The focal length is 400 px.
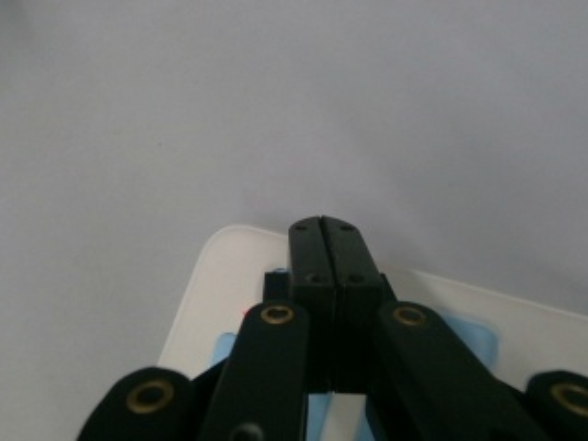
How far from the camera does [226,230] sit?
0.121m

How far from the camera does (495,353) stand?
98mm

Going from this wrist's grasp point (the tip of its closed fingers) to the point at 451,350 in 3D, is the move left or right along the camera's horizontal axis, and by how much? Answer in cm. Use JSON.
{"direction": "right", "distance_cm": 1.9}

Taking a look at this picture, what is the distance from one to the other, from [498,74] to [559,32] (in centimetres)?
2.8

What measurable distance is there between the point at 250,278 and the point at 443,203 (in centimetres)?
7.3

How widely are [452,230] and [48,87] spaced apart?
0.645 ft

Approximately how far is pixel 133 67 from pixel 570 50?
18.2 cm

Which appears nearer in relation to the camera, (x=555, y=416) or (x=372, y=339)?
(x=555, y=416)

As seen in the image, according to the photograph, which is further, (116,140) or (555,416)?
(116,140)

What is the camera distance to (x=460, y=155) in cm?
14.5

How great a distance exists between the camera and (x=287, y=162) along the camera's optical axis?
0.156 m

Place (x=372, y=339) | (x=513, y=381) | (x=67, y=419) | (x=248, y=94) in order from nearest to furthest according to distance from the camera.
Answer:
(x=372, y=339)
(x=513, y=381)
(x=67, y=419)
(x=248, y=94)

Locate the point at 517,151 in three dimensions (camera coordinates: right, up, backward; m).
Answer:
(0.078, 0.024, -0.142)

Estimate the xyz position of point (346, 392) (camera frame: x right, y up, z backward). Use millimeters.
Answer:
(10, -34, -79)

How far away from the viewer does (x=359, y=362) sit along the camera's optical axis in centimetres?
7.7

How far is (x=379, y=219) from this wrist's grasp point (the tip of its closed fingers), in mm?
40

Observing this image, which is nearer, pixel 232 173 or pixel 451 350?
pixel 451 350

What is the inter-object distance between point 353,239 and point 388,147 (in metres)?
0.070

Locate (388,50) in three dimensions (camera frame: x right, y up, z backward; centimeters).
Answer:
(3.8, 6.9, -16.4)

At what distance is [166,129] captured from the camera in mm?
171

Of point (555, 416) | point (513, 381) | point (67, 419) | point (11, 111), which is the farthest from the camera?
point (11, 111)

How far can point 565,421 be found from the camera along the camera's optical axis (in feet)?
0.166

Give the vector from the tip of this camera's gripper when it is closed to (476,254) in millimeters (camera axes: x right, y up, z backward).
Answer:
(56, -5, -21)

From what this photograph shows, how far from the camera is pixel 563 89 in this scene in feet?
0.479

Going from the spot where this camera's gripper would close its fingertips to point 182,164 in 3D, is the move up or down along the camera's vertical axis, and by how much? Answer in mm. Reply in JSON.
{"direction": "up", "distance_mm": 30}

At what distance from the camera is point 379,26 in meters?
0.169

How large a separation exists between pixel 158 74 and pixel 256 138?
0.062m
